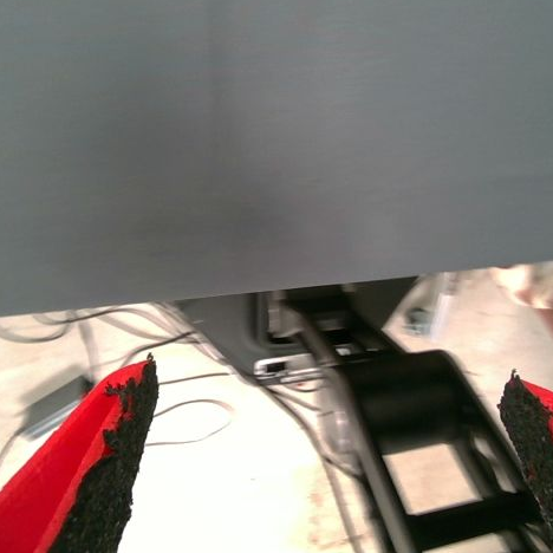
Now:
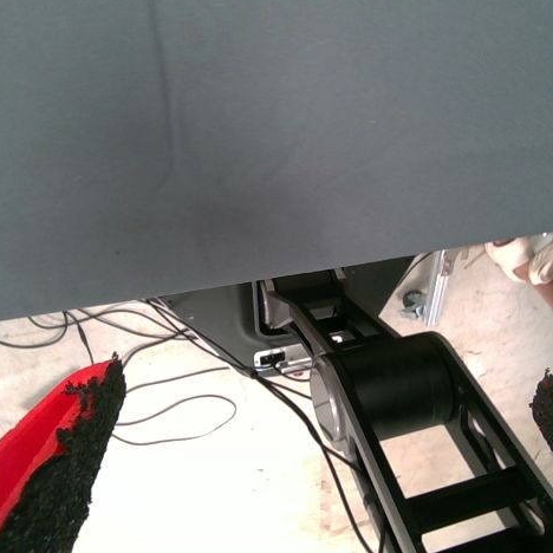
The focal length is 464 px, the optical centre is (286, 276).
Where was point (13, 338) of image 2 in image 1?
[14, 332]
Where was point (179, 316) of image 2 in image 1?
[183, 319]
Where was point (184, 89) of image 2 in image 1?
[235, 100]
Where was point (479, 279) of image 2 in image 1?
[482, 300]
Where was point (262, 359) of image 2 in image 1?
[268, 367]
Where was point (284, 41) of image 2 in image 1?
[333, 61]
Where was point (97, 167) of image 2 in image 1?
[144, 170]
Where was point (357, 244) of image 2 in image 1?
[384, 259]
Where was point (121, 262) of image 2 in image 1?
[156, 264]
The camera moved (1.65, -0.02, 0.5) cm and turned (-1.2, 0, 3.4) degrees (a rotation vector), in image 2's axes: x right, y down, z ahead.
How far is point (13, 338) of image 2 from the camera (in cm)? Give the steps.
Same point in image 1: (14, 332)
Lens distortion: small
Without the rotation = (14, 332) rotated by (1.2, 0, -3.4) degrees = (18, 338)
Shift in x = 18 - 13 = 5 px, too small to triangulate
Estimated depth ~ 124.1 cm
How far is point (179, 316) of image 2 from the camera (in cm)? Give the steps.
Same point in image 1: (183, 319)
Lens distortion: small
Without the rotation = (183, 319) rotated by (1.2, 0, -3.4) degrees = (186, 315)
Shift in x = 186 - 179 = 7 px, too small to triangulate
Estimated depth ~ 96.8 cm
